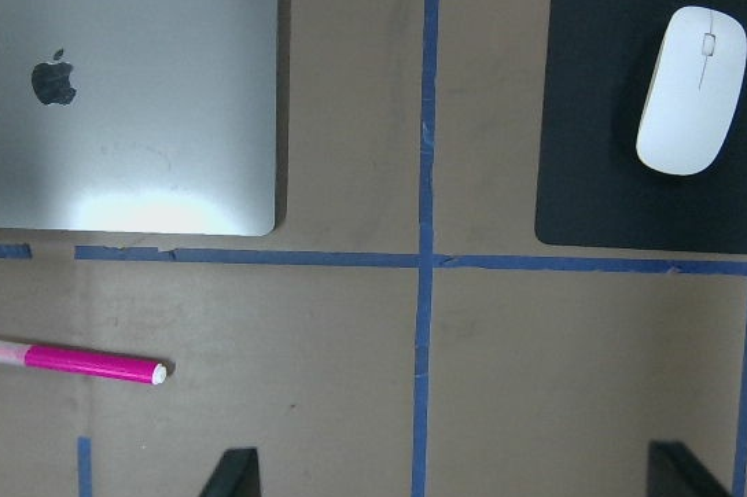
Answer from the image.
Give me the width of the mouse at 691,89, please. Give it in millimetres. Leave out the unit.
59

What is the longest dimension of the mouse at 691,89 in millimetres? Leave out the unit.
113

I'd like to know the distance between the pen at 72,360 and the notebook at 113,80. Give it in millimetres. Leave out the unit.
200

